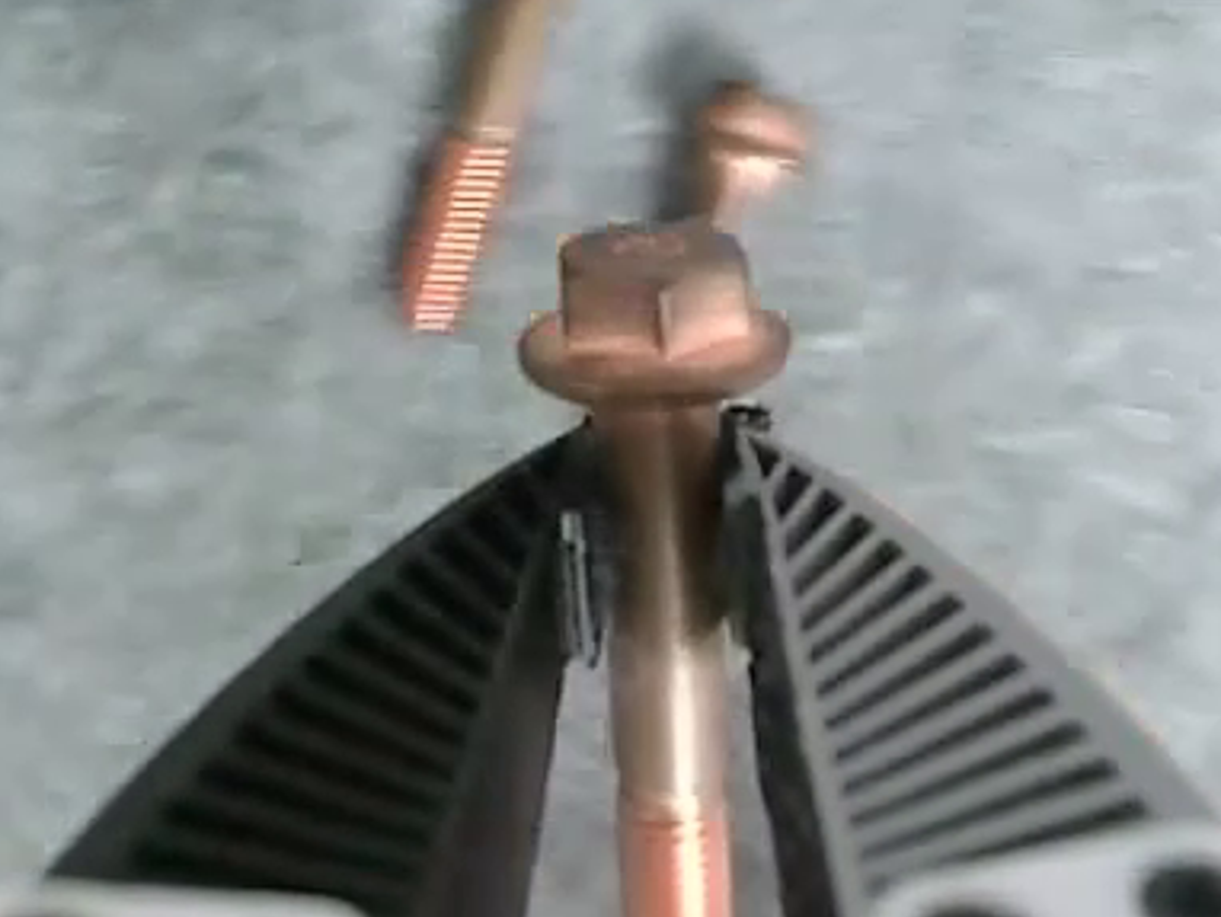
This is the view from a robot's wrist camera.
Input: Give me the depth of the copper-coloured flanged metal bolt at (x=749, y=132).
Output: 20.4 cm
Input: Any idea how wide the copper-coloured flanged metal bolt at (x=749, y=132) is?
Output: 1.9 cm
